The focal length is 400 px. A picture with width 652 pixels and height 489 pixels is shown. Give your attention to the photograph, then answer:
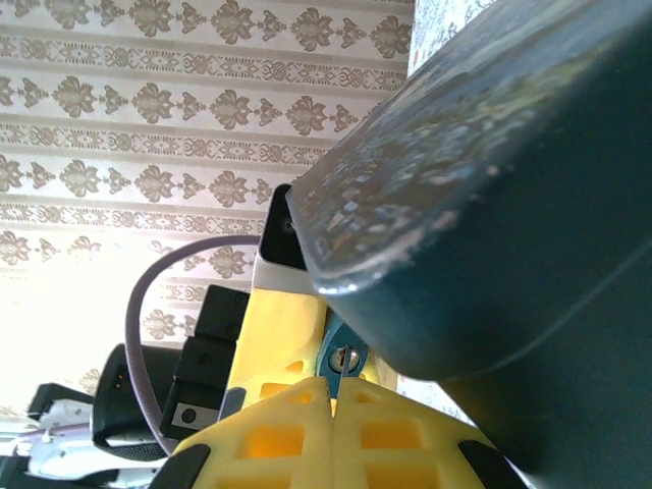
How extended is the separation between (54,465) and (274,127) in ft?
1.867

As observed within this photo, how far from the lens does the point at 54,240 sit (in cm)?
74.9

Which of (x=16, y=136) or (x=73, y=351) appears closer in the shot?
(x=16, y=136)

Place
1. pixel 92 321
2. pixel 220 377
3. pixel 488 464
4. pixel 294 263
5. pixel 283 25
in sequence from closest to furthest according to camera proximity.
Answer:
pixel 488 464 < pixel 220 377 < pixel 294 263 < pixel 283 25 < pixel 92 321

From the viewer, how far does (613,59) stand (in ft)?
0.126

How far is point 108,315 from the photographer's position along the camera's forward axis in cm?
79.3

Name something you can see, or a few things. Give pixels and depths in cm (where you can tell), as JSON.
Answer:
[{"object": "teal padlock", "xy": [329, 337], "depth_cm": 10.7}, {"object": "purple cable", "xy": [134, 314]}, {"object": "key", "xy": [343, 373]}]

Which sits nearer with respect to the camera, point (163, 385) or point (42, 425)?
point (163, 385)

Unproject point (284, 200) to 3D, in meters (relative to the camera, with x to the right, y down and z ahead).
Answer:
(-0.022, -0.022, 0.197)

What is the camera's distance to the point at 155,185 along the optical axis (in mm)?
733

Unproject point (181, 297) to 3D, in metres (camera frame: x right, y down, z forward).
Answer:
(-0.293, 0.107, 0.792)

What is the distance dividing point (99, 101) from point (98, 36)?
106 mm

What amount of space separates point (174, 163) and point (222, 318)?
0.622 meters

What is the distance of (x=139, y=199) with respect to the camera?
73.8 centimetres

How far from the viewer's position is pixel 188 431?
16.5cm

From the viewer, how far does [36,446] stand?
0.336 meters

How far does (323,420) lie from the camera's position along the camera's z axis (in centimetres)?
7.0

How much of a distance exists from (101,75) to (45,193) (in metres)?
0.240
